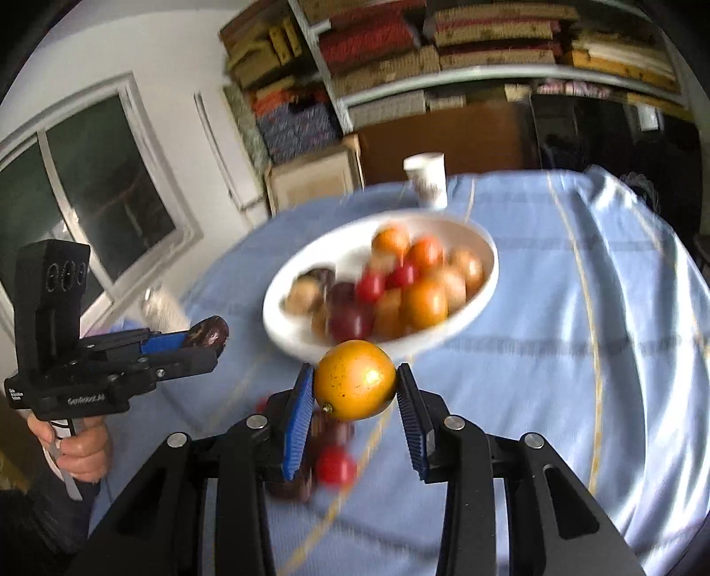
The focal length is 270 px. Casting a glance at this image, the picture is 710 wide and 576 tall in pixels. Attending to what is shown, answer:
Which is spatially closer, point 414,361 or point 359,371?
point 359,371

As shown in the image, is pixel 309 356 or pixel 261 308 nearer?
pixel 309 356

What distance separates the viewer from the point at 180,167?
1120 millimetres

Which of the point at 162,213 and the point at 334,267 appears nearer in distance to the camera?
the point at 334,267

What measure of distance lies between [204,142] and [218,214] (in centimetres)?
46.2

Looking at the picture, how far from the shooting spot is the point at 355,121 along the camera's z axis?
120.2cm

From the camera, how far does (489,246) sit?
0.822 feet

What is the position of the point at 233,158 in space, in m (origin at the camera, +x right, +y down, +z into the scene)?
(-0.746, -0.873, 1.366)

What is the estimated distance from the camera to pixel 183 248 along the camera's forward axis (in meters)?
1.24

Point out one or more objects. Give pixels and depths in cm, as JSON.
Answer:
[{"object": "orange fruit", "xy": [355, 387], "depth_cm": 10.4}, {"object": "plate", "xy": [486, 253], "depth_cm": 25.2}]

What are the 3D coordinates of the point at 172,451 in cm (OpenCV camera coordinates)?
(-5.4, 4.4, 5.8)

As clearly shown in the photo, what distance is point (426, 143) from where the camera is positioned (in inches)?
42.84

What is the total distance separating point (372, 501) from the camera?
14.1 centimetres

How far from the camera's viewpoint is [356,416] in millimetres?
108

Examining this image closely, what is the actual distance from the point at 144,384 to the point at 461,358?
0.733 ft

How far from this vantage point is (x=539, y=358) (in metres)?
0.18

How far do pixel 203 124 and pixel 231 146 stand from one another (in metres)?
0.25

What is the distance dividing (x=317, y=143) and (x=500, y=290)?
4.985 feet
